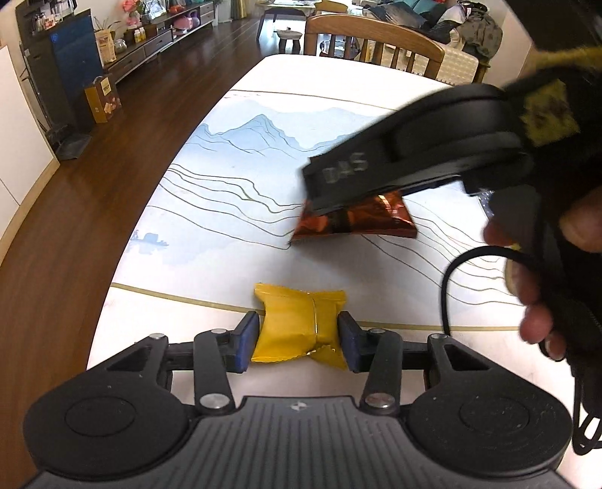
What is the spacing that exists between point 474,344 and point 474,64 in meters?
2.02

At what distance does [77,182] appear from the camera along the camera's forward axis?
1.22 metres

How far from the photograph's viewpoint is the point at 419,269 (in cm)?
20.0

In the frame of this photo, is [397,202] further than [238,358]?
Yes

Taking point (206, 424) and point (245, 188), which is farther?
point (245, 188)

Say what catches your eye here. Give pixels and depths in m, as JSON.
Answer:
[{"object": "yellow snack packet", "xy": [294, 320], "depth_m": 0.146}, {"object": "wooden chair", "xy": [376, 38], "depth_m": 0.673}, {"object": "Oreo packet", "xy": [361, 222], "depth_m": 0.168}, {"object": "mountain-print mat", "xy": [226, 158], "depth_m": 0.250}]

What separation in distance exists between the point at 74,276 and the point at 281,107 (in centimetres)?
116.7

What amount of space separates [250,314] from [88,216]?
140.9 cm

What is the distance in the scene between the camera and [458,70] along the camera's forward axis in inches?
53.68

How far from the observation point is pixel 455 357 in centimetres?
8.2

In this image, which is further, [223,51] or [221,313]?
[223,51]

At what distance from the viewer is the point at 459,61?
1309 mm

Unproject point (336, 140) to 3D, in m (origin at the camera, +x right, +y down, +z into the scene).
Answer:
(0.039, -0.116, 0.277)

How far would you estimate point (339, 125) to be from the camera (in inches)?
11.55

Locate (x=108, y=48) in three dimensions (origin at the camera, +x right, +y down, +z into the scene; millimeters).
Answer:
(-1449, -1552, 1349)

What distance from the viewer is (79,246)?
39.74 inches

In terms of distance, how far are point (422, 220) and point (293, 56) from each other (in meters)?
0.39

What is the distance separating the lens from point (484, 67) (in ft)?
4.34
